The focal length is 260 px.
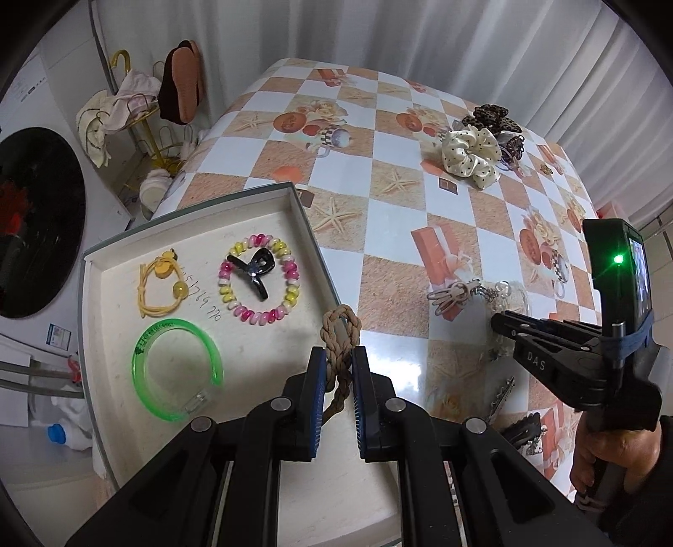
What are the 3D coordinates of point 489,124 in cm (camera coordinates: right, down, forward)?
(26.4, -28.7, 33.4)

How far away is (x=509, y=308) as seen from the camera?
0.23 meters

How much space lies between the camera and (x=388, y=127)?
1.024 ft

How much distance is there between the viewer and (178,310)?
179 millimetres

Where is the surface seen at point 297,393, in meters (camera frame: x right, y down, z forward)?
(-0.015, 0.039, 0.089)

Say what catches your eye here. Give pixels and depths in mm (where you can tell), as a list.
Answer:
- pink-and-yellow coil bracelet [258, 277]
- brown braided cord [340, 336]
- yellow hair tie [162, 286]
- green bangle [176, 374]
- white tray [294, 197]: 202 mm

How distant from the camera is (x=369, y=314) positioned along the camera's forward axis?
20.9 cm

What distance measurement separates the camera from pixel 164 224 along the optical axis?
0.18 m

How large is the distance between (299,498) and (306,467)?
2.9cm

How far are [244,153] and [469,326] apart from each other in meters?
0.30

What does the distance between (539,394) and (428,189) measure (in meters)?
0.26

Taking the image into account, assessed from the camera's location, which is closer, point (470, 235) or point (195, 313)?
point (195, 313)

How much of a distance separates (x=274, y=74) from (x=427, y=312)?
18.43 inches

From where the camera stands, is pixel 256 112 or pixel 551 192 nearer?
pixel 256 112

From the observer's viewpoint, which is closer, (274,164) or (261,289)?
(261,289)

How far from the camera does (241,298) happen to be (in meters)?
0.19

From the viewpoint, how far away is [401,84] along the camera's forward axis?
38.8 cm

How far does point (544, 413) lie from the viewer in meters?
0.19
